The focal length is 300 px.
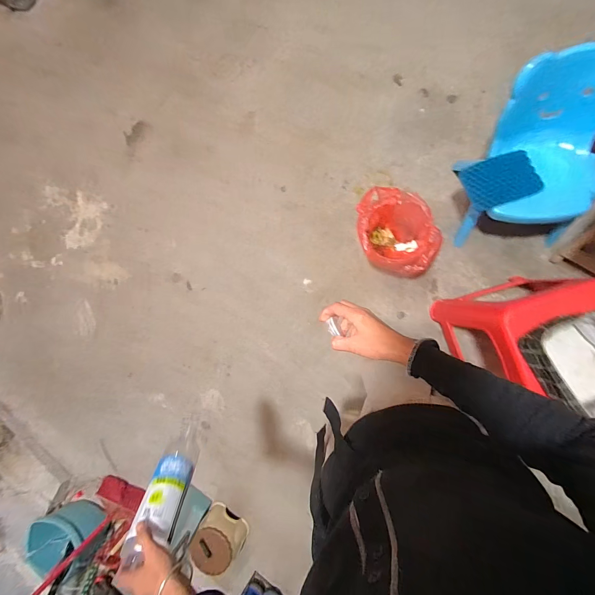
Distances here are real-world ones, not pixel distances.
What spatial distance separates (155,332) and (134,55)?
1.487 meters

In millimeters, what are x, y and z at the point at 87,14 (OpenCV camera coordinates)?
(-1160, -1558, 1631)

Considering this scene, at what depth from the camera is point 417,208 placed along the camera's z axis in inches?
42.47

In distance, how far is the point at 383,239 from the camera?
1257mm

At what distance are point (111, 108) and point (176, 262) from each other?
924 mm

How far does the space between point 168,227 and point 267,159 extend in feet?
2.047

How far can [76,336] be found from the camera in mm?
1632

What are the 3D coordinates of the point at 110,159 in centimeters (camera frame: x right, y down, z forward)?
(-98.3, -72.6, 155.9)

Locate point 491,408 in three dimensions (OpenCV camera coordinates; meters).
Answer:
(0.224, 0.128, 0.340)

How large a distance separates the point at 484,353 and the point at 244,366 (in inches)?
41.21

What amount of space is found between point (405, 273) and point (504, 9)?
49.86 inches

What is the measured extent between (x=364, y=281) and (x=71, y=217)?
5.325ft

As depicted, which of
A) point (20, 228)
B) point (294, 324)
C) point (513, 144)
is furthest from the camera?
point (20, 228)

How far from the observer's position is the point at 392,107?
4.417 ft

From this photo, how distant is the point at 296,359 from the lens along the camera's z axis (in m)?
1.356

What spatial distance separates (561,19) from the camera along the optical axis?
124.4cm

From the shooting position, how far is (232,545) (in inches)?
50.37

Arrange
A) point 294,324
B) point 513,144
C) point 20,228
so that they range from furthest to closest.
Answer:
point 20,228 > point 294,324 > point 513,144

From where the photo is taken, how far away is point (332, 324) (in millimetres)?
472

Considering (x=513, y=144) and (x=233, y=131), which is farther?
(x=233, y=131)

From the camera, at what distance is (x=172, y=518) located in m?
0.544

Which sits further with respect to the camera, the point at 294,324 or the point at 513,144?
the point at 294,324
